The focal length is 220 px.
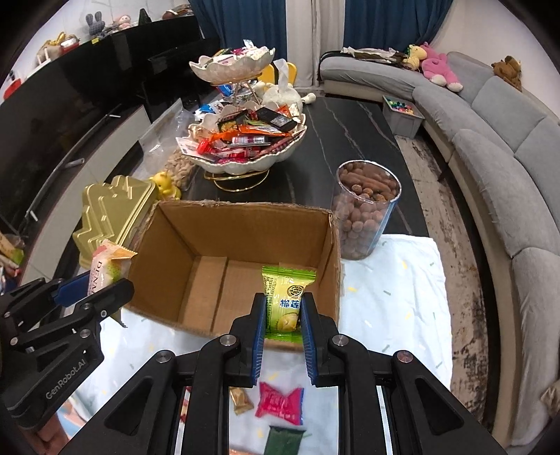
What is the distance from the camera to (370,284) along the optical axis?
0.339 metres

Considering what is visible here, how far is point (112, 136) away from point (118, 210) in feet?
3.905

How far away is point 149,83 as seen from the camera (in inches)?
41.66

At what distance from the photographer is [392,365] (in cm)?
6.1

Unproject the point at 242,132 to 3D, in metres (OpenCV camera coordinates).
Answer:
(-0.078, -0.208, 0.373)

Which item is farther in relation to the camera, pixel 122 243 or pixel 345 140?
pixel 345 140

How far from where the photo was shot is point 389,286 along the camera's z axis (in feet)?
1.090

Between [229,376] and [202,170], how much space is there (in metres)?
0.559

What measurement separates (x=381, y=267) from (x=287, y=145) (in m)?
0.288

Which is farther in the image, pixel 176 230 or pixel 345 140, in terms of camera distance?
pixel 345 140

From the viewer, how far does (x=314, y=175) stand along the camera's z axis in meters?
0.491

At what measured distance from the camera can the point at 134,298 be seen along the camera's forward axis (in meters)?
0.213

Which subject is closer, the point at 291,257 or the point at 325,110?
the point at 291,257

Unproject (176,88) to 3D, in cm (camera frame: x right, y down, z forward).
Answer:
(-94.5, -134.4, 137.6)

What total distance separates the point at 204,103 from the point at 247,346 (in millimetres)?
2153

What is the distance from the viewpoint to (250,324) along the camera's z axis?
86 mm

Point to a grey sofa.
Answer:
(490, 147)

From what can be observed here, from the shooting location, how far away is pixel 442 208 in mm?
931
